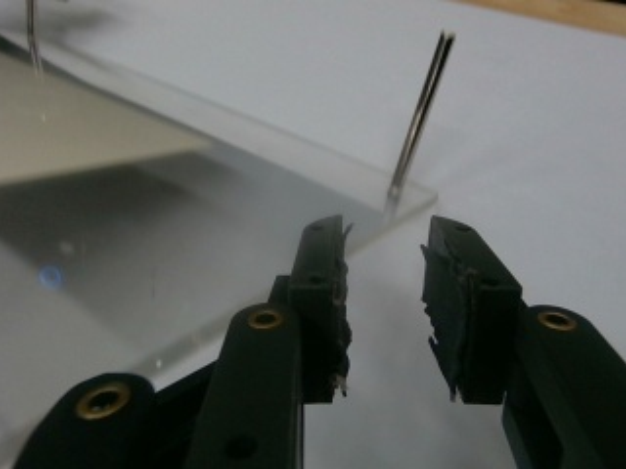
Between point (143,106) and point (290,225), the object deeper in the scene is point (143,106).
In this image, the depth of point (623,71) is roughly 23 cm.
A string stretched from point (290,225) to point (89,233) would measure 9 cm.
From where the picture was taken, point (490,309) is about 7 cm away.
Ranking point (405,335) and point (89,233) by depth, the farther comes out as point (89,233).
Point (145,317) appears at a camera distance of 16 cm.
